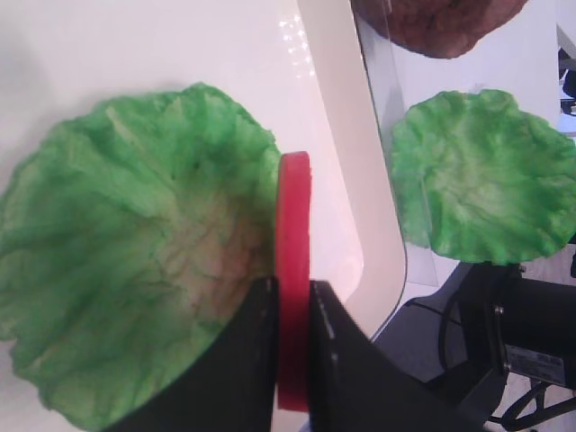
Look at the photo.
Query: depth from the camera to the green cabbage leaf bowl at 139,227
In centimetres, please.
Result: 14.0
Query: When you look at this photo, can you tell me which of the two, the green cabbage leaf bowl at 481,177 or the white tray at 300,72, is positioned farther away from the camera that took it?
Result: green cabbage leaf bowl
